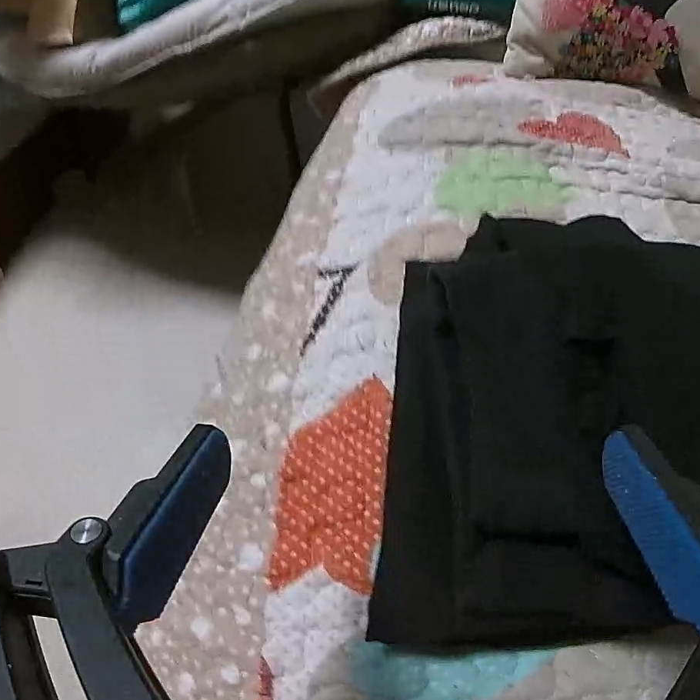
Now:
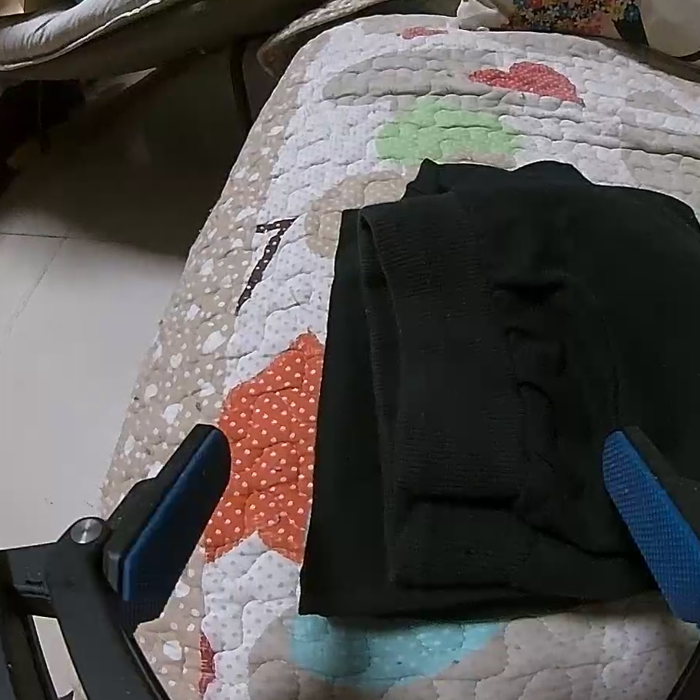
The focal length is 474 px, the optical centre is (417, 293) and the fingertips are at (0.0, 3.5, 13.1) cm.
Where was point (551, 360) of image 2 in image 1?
[610, 409]
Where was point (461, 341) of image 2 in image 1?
[527, 392]
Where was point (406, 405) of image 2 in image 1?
[476, 449]
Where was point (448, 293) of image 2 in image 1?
[515, 348]
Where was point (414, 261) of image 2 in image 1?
[484, 317]
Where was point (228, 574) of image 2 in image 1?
[292, 603]
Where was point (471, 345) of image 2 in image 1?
[537, 395]
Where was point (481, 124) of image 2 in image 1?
[533, 175]
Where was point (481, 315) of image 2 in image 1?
[546, 369]
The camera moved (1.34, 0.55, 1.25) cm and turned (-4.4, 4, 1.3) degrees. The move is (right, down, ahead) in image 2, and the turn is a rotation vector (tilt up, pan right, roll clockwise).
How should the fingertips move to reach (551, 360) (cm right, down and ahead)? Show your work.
Match in image 1: (610, 409)
Lens distortion: too large to triangulate
Estimated depth ≈ 14.3 cm
Right of the camera ≈ 4.2 cm
Down from the camera ≈ 2.1 cm
Offset = (right, down, depth) - fingertips = (4.2, 2.1, 14.3) - (0.0, 3.5, 13.1) = (4.2, -1.4, 1.2) cm
Between the fingers? no
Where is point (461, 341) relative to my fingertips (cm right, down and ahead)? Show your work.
Match in image 1: (527, 392)
Lens distortion: too large to triangulate
Estimated depth ≈ 14.9 cm
Right of the camera = (x - centre x) · depth / focal length = (461 - 417) · 14.9 / 474 = 1.4 cm
Down from the camera = (y - centre y) · depth / focal length = (341 - 293) · 14.9 / 474 = 1.5 cm
Offset = (right, down, depth) - fingertips = (1.4, 1.5, 14.9) - (0.0, 3.5, 13.1) = (1.4, -2.0, 1.8) cm
Between the fingers? no
